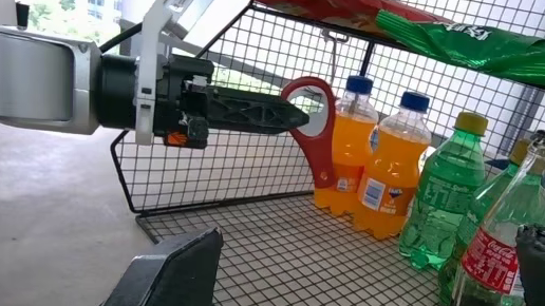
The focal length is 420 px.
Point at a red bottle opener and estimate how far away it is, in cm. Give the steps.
Pixel: (314, 140)
Opposite edges: (294, 137), (333, 127)
Span in the image = √((333 - 294)² + (137 - 127)²) = 40 px
Real span ≈ 3.3 cm
Distance = focal length × real span / span in the image = 420 × 3.3 / 40 = 34.6 cm
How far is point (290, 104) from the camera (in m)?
0.310
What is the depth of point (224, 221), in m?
0.401
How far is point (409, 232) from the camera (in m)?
0.410
